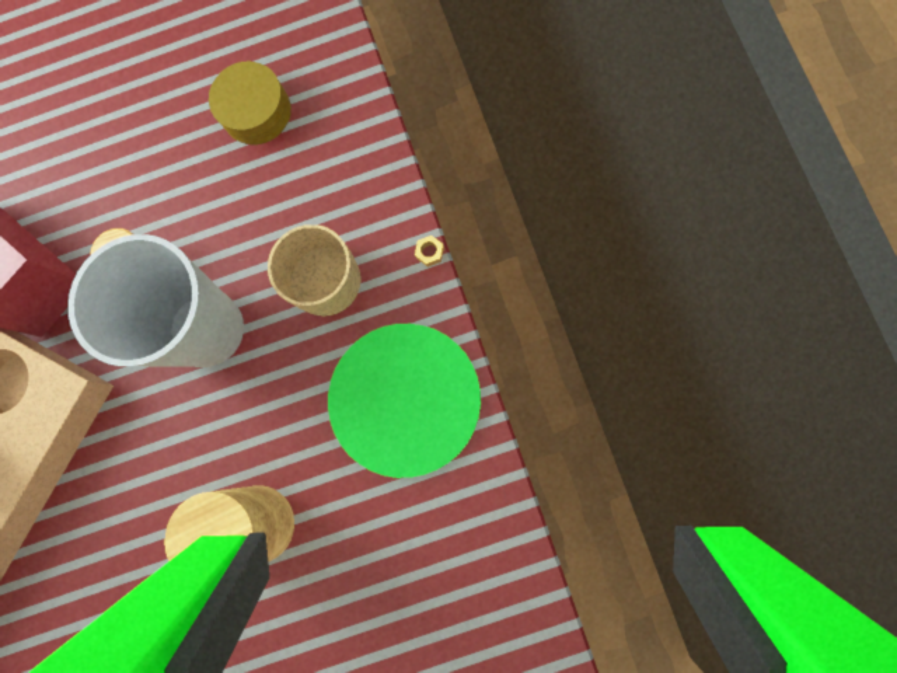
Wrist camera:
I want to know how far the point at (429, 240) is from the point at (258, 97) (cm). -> about 14.6 centimetres
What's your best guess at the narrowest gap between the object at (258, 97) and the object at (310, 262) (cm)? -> about 8.2 centimetres
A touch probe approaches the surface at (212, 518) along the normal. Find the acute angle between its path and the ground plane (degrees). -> about 90 degrees
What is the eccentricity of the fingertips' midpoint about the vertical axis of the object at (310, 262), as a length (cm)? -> about 16.3 centimetres
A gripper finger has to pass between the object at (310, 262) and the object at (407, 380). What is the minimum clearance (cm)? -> about 2.2 centimetres
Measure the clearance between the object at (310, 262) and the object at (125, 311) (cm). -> about 2.9 centimetres
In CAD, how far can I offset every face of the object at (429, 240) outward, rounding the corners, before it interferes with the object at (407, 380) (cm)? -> about 3.8 centimetres
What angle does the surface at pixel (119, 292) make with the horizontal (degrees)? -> about 83 degrees
